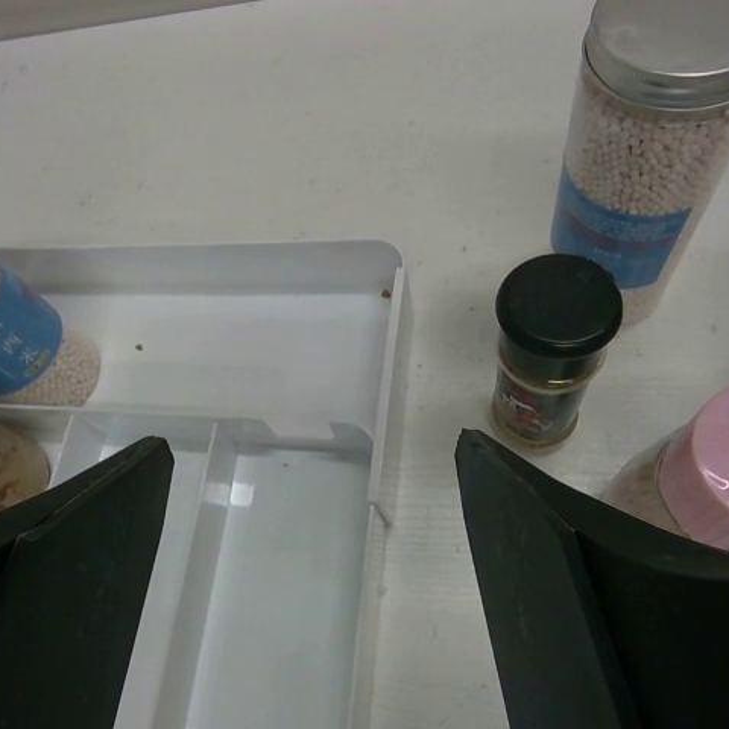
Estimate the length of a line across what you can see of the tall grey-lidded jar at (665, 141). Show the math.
Real size ≈ 6.0 cm
Edges: (574, 95), (725, 171)
Size in pixels = √((725 − 574)² + (171 − 95)²) = 169 px
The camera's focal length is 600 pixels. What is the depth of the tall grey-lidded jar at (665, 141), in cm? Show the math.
Distance from the camera = focal length × real size / size in pixels = 600 × 6.0 / 169 = 21.3 cm
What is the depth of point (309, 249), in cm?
31.9
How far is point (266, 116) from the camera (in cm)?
42.9
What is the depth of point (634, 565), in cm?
6.5
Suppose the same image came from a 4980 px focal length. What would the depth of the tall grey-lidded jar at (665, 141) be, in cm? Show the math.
Distance from the camera = focal length × real size / size in pixels = 4980 × 6.0 / 169 = 176.8 cm
